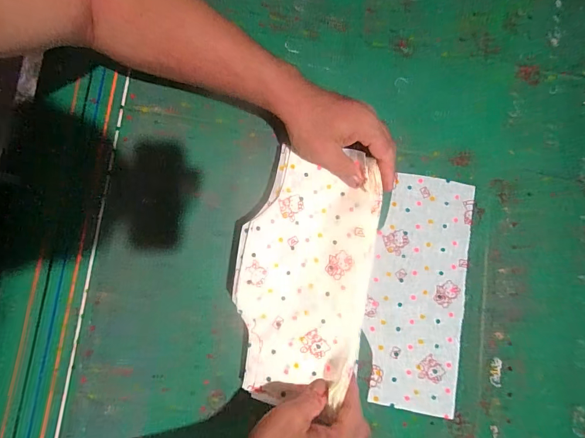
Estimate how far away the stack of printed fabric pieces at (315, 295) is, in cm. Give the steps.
Edges: (312, 163), (274, 406)
Actual size ≈ 27.8 cm
Apparent size = √((312 − 274)² + (406 − 163)²) = 246 px
Focal length ≈ 350 px
Depth = focal length × actual size ÷ apparent size = 350 × 27.8 ÷ 246 = 39.6 cm
